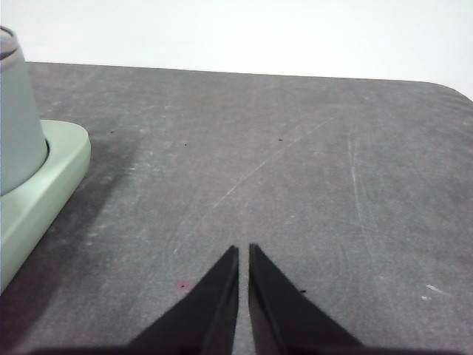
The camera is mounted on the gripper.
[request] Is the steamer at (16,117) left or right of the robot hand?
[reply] Left, no doubt.
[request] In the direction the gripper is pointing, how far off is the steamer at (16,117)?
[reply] I'd say 13.0 cm.
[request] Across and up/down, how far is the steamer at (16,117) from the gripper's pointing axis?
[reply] Move the gripper 15.9 cm to the left and 2.5 cm up.
